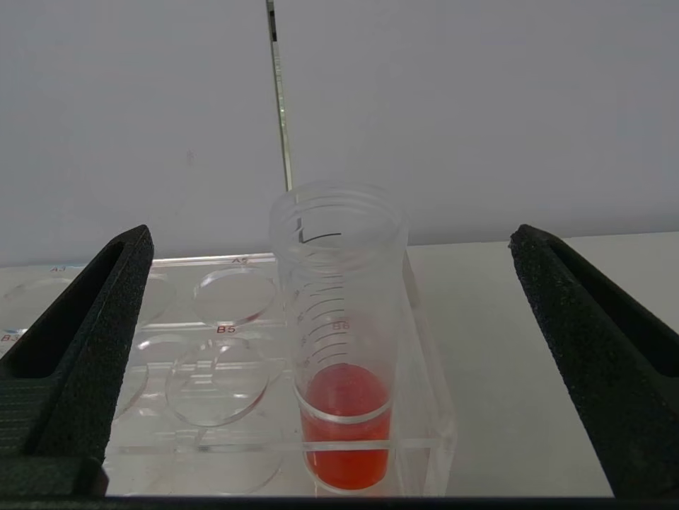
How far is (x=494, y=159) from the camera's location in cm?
28.2

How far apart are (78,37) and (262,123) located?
4.04 inches

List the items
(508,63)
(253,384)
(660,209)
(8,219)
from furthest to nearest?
(660,209) > (8,219) > (508,63) > (253,384)

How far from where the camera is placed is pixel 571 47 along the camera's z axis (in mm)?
245

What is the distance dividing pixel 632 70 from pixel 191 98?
9.30 inches

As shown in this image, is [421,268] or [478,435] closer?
[478,435]

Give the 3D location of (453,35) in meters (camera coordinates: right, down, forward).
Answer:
(0.056, -0.110, 0.234)

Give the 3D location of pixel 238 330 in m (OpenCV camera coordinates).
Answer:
(-0.055, 0.041, 0.242)

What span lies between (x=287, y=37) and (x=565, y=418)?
0.226m

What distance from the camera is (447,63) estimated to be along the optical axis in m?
0.243

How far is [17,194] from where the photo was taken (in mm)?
268

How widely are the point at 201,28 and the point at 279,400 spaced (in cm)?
18.4

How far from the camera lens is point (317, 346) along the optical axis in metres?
0.142

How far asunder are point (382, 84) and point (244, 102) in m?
0.075

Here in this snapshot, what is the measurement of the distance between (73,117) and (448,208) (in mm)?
232

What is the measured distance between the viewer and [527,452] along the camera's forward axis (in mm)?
208

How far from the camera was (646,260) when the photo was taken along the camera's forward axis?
1.032 ft

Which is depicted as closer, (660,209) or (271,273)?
(271,273)

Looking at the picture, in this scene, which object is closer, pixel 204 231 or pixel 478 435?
pixel 478 435

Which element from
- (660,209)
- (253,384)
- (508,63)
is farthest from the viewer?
(660,209)

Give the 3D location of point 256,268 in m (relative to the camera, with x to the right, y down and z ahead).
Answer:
(-0.055, 0.009, 0.293)

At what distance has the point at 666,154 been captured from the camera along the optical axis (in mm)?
291

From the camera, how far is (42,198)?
27.1 cm
